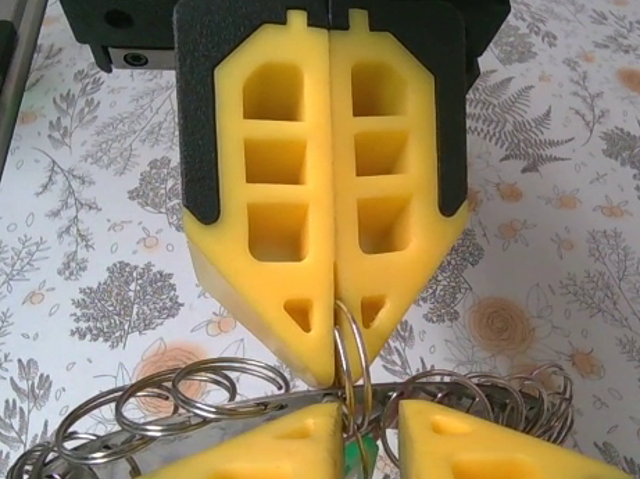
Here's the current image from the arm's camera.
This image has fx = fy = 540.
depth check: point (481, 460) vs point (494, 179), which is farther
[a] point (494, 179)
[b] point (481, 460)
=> a
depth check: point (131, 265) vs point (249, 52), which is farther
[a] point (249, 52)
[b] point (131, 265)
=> b
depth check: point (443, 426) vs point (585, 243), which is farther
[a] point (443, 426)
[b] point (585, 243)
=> b
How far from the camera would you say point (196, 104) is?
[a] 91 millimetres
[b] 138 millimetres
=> a
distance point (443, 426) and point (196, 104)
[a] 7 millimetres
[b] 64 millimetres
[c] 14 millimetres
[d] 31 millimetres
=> b
